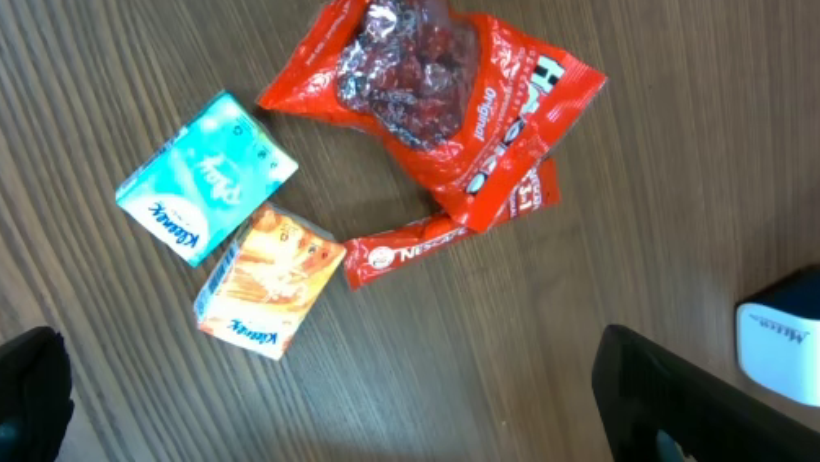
[request] How far the fingers are from the red snack bag at column 423, row 75, in mm? Tell me briefly.
[reply] Something like 185 millimeters.
